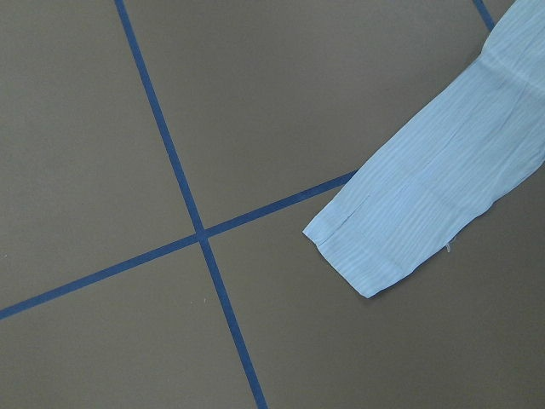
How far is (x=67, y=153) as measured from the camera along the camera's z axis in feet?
1.540

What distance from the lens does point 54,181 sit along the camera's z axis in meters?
0.465

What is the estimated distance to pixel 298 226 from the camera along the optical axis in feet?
1.441

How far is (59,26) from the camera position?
19.59 inches

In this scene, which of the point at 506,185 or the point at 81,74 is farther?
the point at 81,74

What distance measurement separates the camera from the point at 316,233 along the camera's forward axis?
1.424 ft

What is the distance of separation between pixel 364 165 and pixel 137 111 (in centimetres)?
27.4

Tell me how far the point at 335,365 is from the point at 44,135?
1.400 ft

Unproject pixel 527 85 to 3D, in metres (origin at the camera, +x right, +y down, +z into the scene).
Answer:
(0.288, -0.137, 0.446)

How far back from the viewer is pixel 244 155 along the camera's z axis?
0.456 meters

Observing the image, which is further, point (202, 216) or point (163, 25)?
point (163, 25)

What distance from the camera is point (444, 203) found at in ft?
1.413

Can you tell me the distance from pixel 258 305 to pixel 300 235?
0.088 metres

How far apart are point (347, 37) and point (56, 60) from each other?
35.8cm

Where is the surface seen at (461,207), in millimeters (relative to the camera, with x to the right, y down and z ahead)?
(204, 1, 429)

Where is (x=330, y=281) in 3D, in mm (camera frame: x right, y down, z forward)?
(62, 81, 428)

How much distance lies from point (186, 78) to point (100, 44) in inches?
4.70

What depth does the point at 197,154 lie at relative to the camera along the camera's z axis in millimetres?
459

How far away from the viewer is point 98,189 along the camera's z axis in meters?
0.460

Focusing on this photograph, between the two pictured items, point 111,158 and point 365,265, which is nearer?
point 365,265

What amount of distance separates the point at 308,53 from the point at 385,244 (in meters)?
0.240
